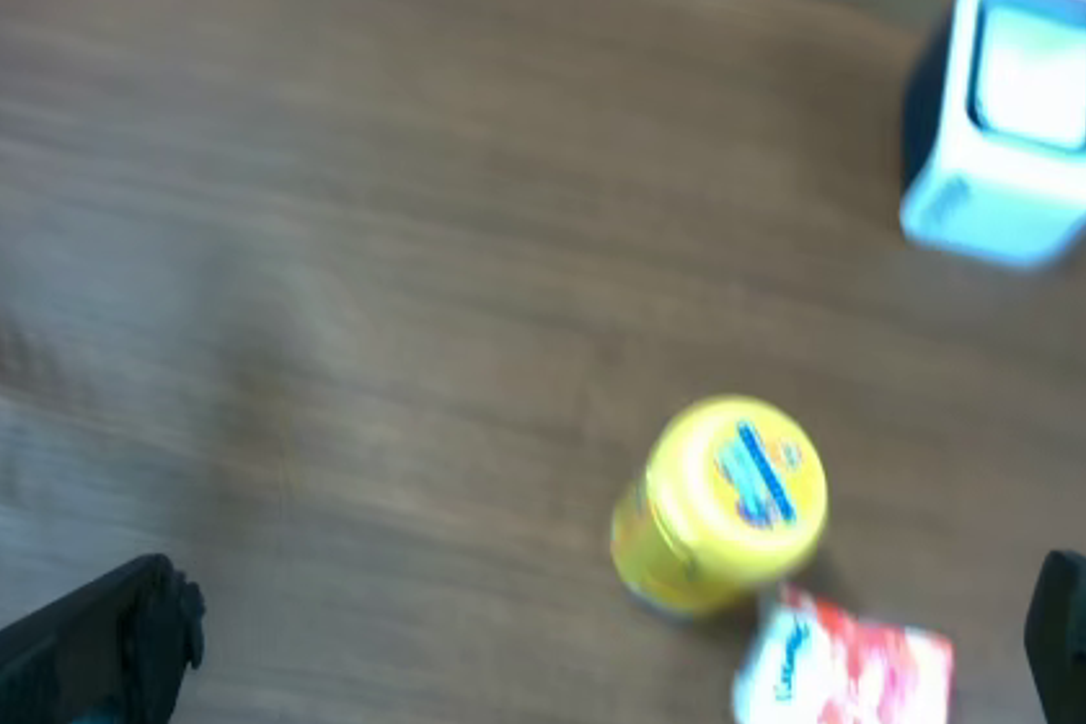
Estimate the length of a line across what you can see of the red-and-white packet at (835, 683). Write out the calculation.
Actual span ≈ 7.5 cm
Endpoints: (749, 655), (948, 720)
Span in the image = √((948 - 749)² + (720 - 655)²) = 209 px
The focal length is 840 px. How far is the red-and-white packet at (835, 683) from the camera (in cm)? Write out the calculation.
Distance from the camera = focal length × actual span / span in the image = 840 × 7.5 / 209 = 30.1 cm
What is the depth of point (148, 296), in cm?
35.0
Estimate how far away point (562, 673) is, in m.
0.310
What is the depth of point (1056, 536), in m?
0.380
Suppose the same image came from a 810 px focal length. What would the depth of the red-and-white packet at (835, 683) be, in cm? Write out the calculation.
Distance from the camera = focal length × actual span / span in the image = 810 × 7.5 / 209 = 29.1 cm
